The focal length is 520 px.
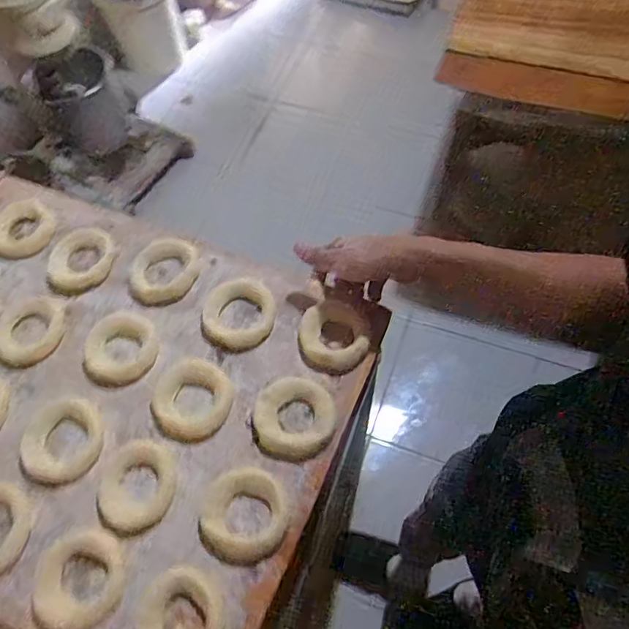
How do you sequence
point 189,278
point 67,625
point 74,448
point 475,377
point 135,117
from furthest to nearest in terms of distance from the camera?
1. point 135,117
2. point 475,377
3. point 189,278
4. point 74,448
5. point 67,625

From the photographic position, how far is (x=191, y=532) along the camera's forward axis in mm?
486

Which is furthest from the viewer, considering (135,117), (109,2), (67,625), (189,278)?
(109,2)

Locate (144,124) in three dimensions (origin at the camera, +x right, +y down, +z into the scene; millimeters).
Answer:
(-638, -712, 1960)

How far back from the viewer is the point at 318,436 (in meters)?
0.52

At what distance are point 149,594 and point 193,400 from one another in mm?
181

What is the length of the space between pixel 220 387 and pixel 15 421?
0.21 m

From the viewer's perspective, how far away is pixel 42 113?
1687mm

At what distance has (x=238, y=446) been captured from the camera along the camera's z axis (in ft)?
1.71

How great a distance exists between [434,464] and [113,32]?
7.237ft

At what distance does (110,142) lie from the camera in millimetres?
1857

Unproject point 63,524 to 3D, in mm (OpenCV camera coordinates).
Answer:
(-237, 198, 493)

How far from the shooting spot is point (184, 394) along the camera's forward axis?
551mm

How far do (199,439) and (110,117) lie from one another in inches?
64.28

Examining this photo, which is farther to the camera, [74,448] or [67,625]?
[74,448]

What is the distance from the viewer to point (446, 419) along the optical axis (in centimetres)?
164.3

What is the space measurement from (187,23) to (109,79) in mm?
852

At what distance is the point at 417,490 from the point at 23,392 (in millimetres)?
1166

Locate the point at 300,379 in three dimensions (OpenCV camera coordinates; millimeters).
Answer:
(-15, 68, 545)

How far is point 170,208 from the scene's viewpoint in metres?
2.12

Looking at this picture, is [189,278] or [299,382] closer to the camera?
[299,382]

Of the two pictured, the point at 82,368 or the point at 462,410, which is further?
the point at 462,410

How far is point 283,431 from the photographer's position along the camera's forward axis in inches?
20.59
